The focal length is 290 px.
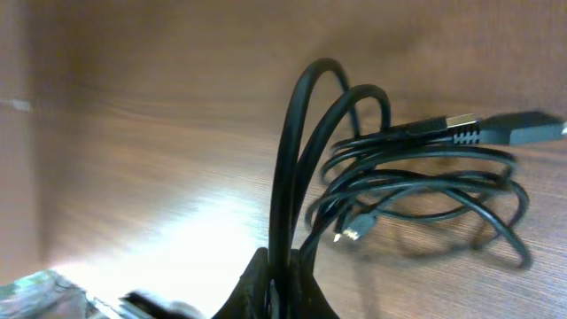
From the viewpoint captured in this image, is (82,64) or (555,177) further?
(82,64)

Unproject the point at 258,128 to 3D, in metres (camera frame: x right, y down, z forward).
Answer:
(-0.027, -0.036, 0.346)

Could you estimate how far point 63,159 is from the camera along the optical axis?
0.591 meters

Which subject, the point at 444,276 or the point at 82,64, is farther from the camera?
the point at 82,64

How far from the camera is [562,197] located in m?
0.217

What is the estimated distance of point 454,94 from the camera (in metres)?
0.244

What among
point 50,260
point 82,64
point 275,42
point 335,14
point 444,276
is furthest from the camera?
point 50,260

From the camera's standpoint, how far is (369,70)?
27.7 centimetres

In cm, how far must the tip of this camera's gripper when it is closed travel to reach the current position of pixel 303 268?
2.0

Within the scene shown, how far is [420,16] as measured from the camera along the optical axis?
0.823 ft

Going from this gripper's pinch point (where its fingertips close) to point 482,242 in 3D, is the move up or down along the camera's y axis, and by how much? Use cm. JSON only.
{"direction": "down", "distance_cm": 3.7}

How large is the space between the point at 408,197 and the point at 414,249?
0.166 feet

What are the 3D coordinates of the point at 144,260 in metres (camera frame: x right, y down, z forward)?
(-0.233, 0.175, 0.490)

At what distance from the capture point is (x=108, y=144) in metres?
0.505

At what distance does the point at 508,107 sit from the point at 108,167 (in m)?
0.570

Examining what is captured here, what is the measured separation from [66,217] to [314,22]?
0.644 meters

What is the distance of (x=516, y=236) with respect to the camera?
0.232m

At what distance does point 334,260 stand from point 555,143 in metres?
0.218

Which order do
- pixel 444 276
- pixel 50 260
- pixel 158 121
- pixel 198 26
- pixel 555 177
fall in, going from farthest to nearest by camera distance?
pixel 50 260 > pixel 158 121 > pixel 198 26 > pixel 444 276 > pixel 555 177

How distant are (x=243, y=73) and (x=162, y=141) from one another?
17.6 centimetres

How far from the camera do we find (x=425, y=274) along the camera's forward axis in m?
0.271

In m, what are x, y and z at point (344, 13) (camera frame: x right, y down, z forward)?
(0.063, -0.144, 0.283)

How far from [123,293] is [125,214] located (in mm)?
159

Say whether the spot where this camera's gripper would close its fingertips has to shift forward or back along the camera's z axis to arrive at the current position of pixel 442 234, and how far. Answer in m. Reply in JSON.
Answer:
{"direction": "forward", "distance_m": 0.165}

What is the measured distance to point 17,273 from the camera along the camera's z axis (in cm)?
65.4

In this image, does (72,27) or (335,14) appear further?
(72,27)

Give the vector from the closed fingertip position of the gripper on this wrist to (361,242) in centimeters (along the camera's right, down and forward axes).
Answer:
(8.3, 5.2, 20.3)
